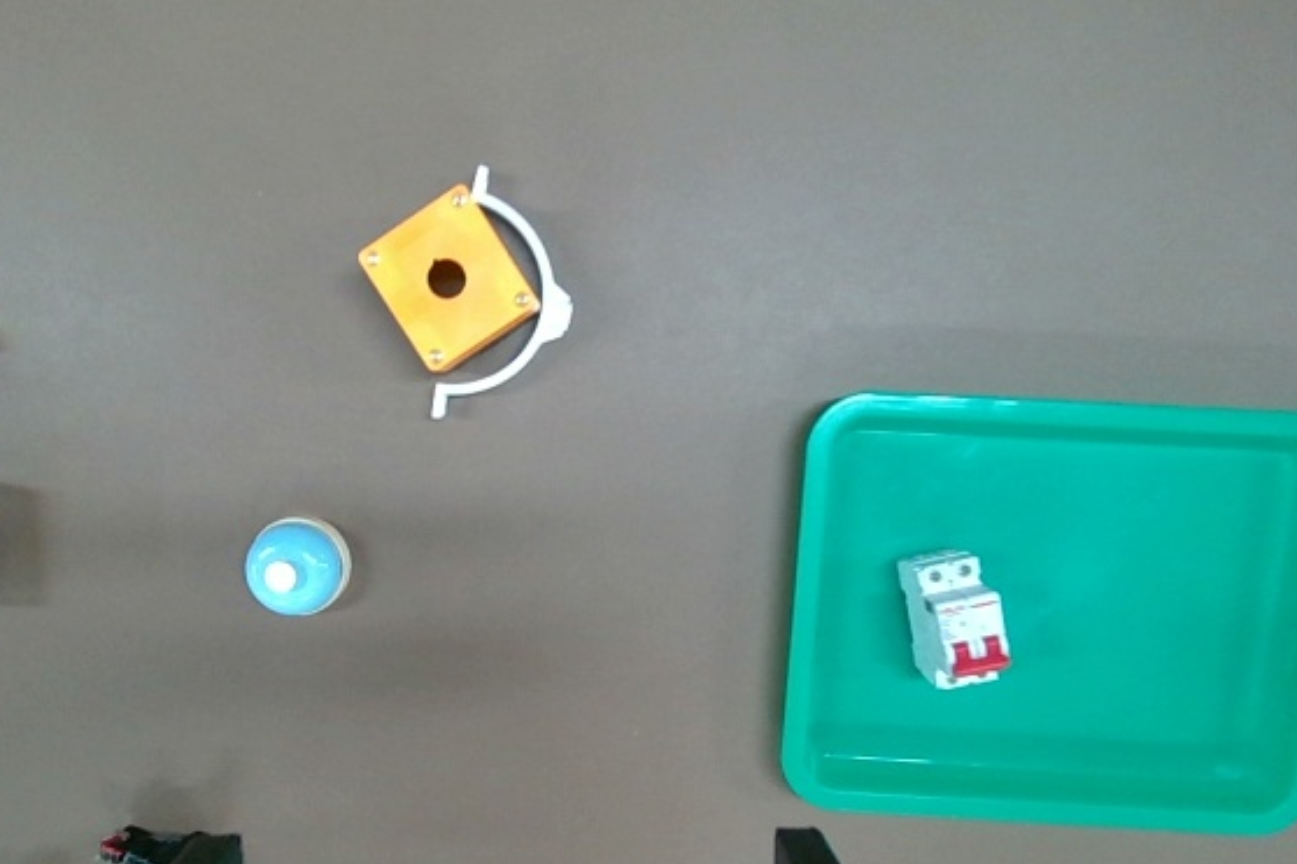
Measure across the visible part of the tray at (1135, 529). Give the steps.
Physical span ≈ 26.0 cm
Edges: (1043, 820), (1063, 404)
Apparent span = √((1063 − 1043)² + (820 − 404)²) = 416 px
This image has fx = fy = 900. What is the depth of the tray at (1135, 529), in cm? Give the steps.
Depth = focal length × physical span / apparent span = 900 × 26.0 / 416 = 56.2 cm
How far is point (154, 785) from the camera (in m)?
0.62
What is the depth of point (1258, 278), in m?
0.54
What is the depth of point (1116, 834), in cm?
59.1
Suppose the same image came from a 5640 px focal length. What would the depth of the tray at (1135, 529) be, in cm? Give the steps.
Depth = focal length × physical span / apparent span = 5640 × 26.0 / 416 = 352.5 cm
